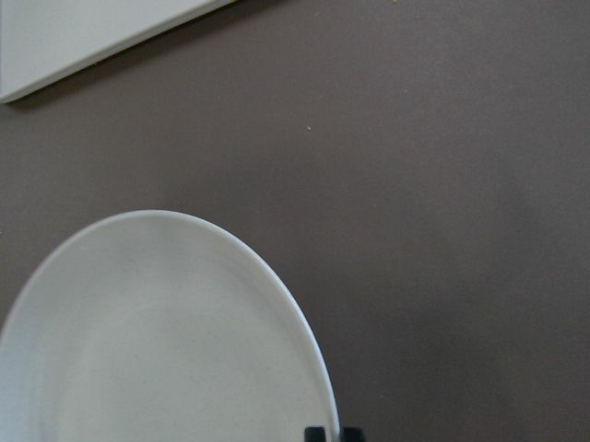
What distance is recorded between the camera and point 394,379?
196mm

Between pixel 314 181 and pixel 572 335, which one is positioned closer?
pixel 572 335

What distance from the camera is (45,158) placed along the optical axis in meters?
0.298

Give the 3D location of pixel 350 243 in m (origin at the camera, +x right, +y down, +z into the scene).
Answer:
(0.028, 0.012, 0.218)

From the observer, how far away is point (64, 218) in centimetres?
27.9

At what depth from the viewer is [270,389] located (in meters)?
0.206

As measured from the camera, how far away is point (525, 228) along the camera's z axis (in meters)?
0.195

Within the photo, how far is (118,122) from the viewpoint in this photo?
0.938 feet

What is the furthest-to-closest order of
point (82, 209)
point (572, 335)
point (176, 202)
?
point (82, 209) → point (176, 202) → point (572, 335)

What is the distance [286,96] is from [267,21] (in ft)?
0.186

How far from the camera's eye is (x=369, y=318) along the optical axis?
0.206 m

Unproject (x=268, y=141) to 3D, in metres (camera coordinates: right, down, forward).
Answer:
(-0.016, -0.046, 0.247)

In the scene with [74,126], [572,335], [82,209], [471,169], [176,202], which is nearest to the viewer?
[572,335]

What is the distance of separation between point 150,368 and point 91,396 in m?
0.039

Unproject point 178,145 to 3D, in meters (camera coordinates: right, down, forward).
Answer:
(-0.074, -0.046, 0.266)

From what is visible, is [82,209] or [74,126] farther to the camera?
[74,126]

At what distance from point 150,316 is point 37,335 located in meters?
0.064

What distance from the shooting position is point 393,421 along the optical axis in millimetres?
192

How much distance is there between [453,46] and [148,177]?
192mm

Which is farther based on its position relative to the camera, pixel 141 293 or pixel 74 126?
pixel 74 126

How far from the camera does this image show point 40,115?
1.019ft

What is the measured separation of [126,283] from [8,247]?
124 mm

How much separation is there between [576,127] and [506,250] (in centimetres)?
6.7
